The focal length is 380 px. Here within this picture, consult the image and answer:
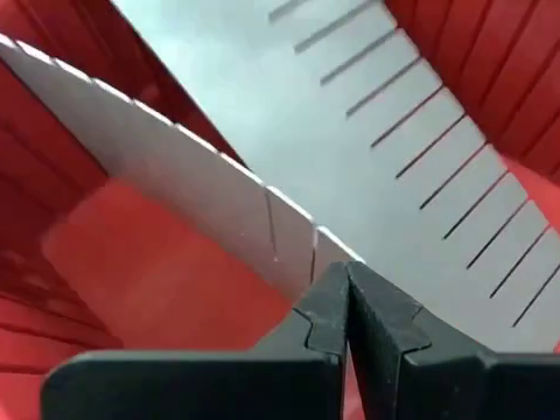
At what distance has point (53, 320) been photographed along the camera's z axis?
0.262 m

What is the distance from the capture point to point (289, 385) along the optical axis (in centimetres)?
3.4

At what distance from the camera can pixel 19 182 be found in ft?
1.113

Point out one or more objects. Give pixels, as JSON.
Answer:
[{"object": "thin upright grey divider", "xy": [195, 200]}]

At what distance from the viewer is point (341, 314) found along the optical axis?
7.0 cm

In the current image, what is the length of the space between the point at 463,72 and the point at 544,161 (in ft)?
0.365

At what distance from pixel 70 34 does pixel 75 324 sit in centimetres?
21.9

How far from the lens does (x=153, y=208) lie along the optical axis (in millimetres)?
369

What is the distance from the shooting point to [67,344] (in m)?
0.242

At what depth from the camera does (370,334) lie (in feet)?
0.242

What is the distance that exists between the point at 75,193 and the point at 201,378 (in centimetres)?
39.4

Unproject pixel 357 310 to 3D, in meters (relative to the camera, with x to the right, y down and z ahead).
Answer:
(0.017, 0.023, 0.083)

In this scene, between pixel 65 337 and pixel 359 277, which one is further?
pixel 65 337

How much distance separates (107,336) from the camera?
307 millimetres

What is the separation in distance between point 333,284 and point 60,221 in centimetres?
36.7

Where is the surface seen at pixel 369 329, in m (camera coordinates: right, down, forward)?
(0.018, 0.024, 0.075)

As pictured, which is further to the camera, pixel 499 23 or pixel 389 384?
pixel 499 23

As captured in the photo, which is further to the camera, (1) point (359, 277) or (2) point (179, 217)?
(2) point (179, 217)
